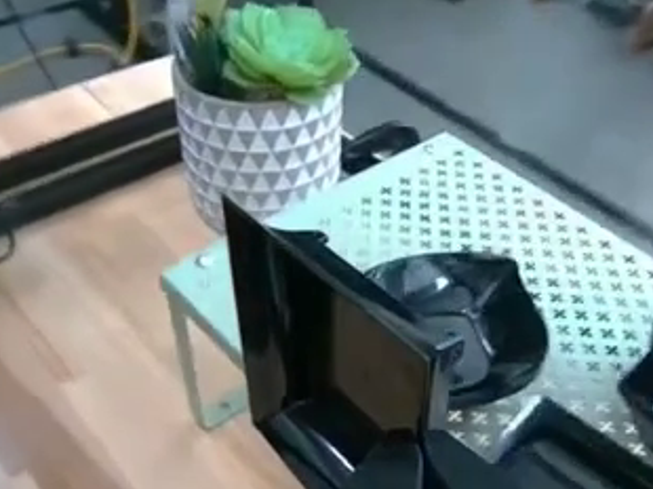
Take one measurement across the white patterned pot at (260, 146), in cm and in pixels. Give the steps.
True size ≈ 11.9 cm
Edge pixels: (184, 150), (337, 154)
Size in pixels = √((337 − 184)² + (154 − 150)²) = 153 px
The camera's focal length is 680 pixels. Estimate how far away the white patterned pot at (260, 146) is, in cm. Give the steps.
Depth = focal length × true size ÷ size in pixels = 680 × 11.9 ÷ 153 = 52.9 cm
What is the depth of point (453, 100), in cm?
233.6
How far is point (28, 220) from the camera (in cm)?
56.5
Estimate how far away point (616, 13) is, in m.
2.898
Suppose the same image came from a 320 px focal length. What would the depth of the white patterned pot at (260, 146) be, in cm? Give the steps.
Depth = focal length × true size ÷ size in pixels = 320 × 11.9 ÷ 153 = 24.9 cm
